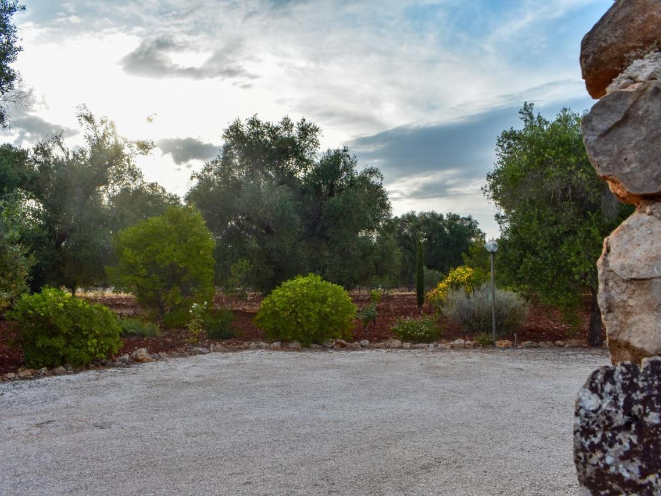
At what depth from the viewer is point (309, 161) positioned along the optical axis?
68.3 feet

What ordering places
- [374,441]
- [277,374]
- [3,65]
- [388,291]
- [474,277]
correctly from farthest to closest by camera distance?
1. [388,291]
2. [474,277]
3. [3,65]
4. [277,374]
5. [374,441]

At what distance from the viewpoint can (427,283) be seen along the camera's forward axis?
2976 centimetres

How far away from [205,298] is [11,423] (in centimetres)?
879

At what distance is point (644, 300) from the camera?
1.78 metres

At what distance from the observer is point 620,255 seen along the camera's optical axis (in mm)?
1876

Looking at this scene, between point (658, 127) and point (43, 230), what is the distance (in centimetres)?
1830

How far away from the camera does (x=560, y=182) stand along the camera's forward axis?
11.1 m

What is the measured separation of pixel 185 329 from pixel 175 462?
33.5ft

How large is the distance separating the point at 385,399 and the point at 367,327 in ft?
25.8

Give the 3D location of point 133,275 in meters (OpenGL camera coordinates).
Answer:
(-5.19, -0.72, -14.31)

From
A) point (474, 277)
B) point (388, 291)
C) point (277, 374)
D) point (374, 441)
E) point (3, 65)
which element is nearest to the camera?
point (374, 441)

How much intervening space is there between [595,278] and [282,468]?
28.7ft

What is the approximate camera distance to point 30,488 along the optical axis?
419cm

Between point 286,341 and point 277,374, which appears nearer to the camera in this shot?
point 277,374

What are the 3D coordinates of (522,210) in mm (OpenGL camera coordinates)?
(4175, 810, -11880)

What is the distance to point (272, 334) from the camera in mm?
12384

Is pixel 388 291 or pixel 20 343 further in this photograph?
pixel 388 291

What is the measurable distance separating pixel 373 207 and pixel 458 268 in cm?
447

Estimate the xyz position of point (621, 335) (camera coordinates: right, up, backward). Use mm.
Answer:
(982, -294, -1843)

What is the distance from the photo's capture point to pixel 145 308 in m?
14.9

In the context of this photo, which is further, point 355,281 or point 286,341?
point 355,281

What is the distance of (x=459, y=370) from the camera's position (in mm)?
8995
